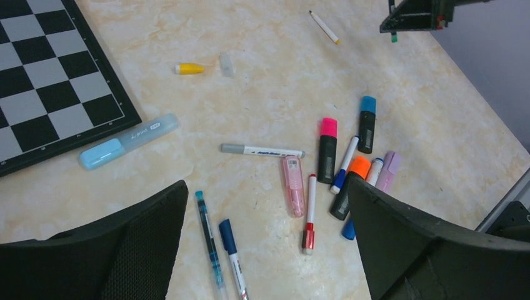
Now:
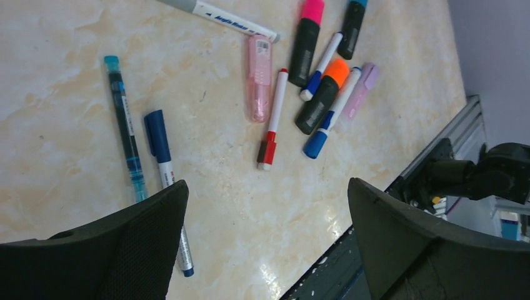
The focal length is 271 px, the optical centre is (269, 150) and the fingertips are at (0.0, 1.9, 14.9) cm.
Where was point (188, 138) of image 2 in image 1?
[248, 235]
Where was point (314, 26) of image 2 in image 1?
[331, 139]
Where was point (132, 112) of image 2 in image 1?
[211, 223]
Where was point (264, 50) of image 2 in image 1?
[294, 165]
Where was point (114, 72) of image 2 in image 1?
[200, 200]
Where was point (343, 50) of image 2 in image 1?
[362, 148]
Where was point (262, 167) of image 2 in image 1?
[306, 251]
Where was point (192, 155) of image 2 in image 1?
[251, 248]
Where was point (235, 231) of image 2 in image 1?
out of view
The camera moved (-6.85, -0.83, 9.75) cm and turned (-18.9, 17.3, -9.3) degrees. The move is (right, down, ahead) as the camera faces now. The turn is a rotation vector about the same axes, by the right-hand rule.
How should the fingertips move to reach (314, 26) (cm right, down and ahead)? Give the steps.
Same point in image 1: (331, 139)
Lens distortion: small
Corrected for the turn = (331, 139) rotated by (18.9, -17.3, 9.3) degrees = (258, 50)
Shift in x = 258 - 314 = -56 px
Pixels from centre = 258 - 269 = -11 px
Depth = (focal length × move right - pixels from centre × move ahead) / shift = (271 × (-6.85) - (-11) × 9.75) / (-56) = (-1856.35 - (-107.25)) / (-56) = -1749.1 / (-56) = 31.2 cm
Right of the camera = (x - centre x) × depth / focal length = (314 - 269) × 31.2 / 271 = 5.2 cm
Down from the camera = (y - centre y) × depth / focal length = (26 - 150) × 31.2 / 271 = -14.3 cm
Offset = (right, down, depth) - fingertips = (5.2, -14.3, 31.2) - (0.0, 1.9, 14.9) = (5.2, -16.2, 16.3) cm
Is that point where the fingertips would close? no
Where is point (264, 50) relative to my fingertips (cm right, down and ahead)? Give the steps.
Same point in image 1: (294, 165)
Lens distortion: small
Corrected for the turn = (294, 165) rotated by (18.9, -17.3, 9.3) degrees = (215, 70)
Shift in x = 215 - 264 = -49 px
Pixels from centre = 215 - 269 = -54 px
Depth = (focal length × move right - pixels from centre × move ahead) / shift = (271 × (-6.85) - (-54) × 9.75) / (-49) = (-1856.35 - (-526.5)) / (-49) = -1329.85 / (-49) = 27.1 cm
Right of the camera = (x - centre x) × depth / focal length = (264 - 269) × 27.1 / 271 = -0.5 cm
Down from the camera = (y - centre y) × depth / focal length = (50 - 150) × 27.1 / 271 = -10.0 cm
Offset = (right, down, depth) - fingertips = (-0.5, -10.0, 27.1) - (0.0, 1.9, 14.9) = (-0.5, -11.9, 12.2) cm
Is that point where the fingertips would close? no
